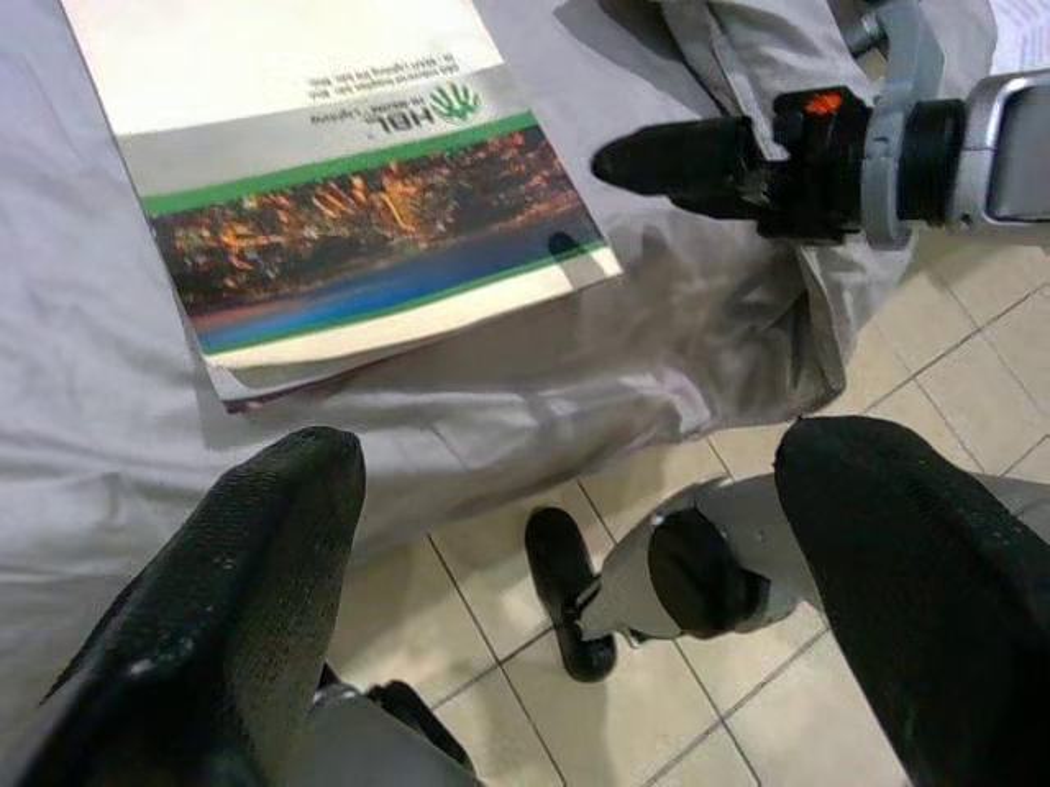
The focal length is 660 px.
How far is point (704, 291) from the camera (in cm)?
42.1
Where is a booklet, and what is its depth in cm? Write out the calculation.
Position in the image: (355, 189)
Opposite edges: (145, 212), (508, 72)
Apparent size = sqrt((508 - 145)^2 + (212 - 72)^2) = 389 px
Real size: about 19.2 cm
Distance from the camera = focal length * real size / apparent size = 660 * 19.2 / 389 = 32.6 cm
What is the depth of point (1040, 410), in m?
1.047
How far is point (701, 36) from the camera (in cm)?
37.0
